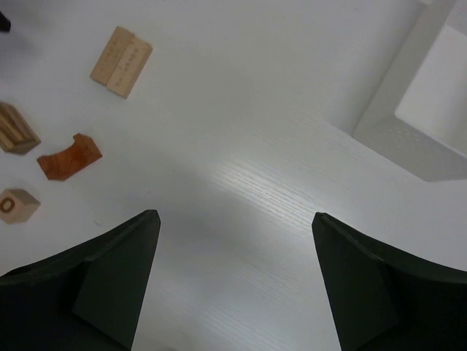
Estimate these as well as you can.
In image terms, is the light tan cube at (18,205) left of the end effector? Yes.
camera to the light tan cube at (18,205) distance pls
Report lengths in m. 0.331 metres.
